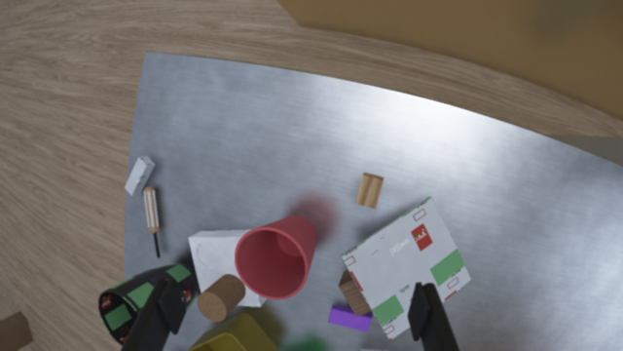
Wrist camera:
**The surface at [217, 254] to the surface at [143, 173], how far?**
0.161 m

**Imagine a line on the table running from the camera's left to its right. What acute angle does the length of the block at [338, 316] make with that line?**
10 degrees

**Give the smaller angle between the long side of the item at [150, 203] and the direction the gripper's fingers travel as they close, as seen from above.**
88 degrees

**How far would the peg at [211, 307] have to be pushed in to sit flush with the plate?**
0.054 m

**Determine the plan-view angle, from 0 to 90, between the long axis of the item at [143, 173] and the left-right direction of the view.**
52 degrees

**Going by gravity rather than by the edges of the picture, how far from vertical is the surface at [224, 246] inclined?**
89 degrees

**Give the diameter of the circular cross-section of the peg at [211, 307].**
0.040 m

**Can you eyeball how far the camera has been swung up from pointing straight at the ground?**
16 degrees

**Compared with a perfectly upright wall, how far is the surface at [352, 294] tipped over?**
90 degrees

